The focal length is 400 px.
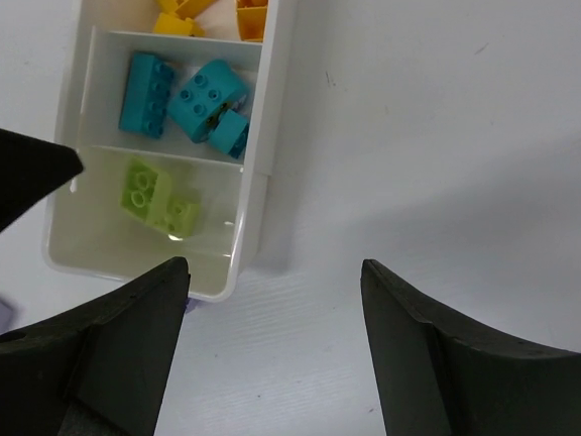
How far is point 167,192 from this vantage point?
1.028 feet

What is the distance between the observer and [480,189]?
1.027ft

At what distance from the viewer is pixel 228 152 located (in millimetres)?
309

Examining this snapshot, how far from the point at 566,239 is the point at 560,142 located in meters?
0.07

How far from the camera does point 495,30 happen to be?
309mm

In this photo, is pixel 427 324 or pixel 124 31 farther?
pixel 124 31

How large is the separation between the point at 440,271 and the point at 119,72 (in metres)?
0.30

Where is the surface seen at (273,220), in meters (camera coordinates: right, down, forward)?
(-0.014, 0.002, 0.340)

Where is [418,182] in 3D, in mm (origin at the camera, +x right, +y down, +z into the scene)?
(103, -29, 321)

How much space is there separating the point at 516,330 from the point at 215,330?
0.25 metres

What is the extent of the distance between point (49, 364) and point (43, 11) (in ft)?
1.40

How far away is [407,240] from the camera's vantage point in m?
0.32

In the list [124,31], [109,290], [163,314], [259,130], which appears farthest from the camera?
[109,290]

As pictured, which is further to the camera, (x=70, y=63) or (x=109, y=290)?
(x=109, y=290)

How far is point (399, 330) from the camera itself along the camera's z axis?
0.320 ft

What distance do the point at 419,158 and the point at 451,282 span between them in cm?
10.2

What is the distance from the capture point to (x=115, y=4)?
29.7 cm

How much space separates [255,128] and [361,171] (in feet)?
0.38

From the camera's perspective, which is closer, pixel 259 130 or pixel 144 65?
pixel 259 130

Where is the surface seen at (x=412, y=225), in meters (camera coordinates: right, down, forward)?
(0.099, 0.006, 0.322)

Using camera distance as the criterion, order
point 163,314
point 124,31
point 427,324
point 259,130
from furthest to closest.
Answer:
1. point 124,31
2. point 259,130
3. point 163,314
4. point 427,324

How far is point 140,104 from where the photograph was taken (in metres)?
0.32

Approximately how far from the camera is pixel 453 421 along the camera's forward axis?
6.7cm
